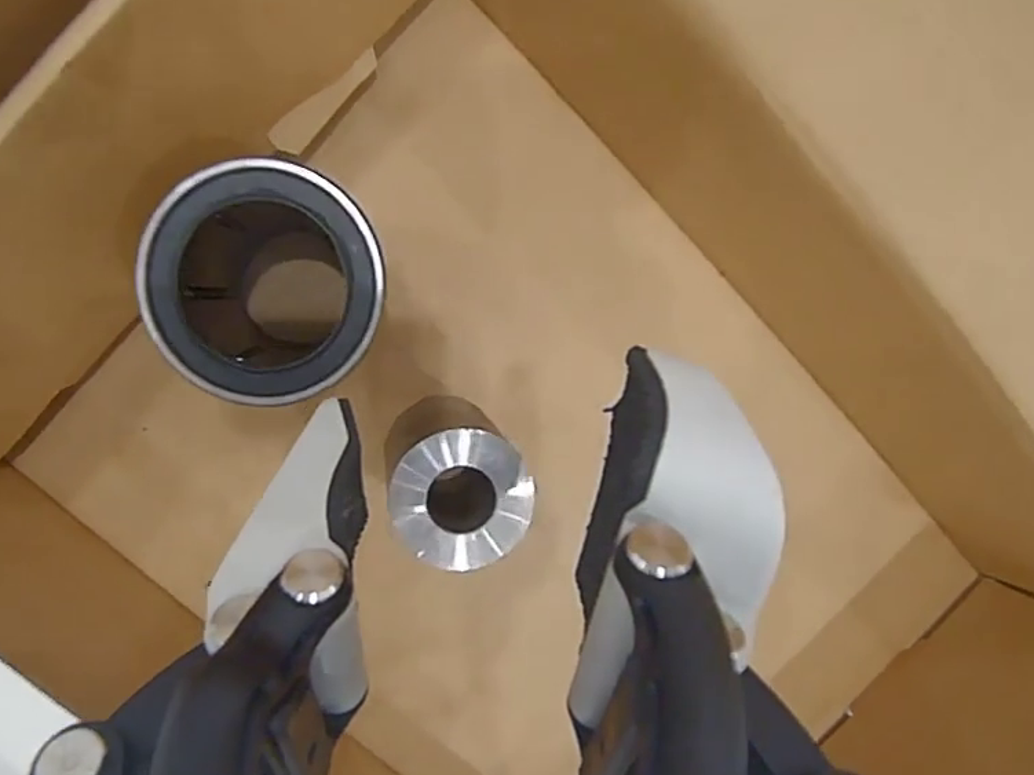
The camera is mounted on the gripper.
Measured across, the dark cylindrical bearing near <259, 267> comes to 50 mm.
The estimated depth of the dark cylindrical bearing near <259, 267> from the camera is 198 mm.
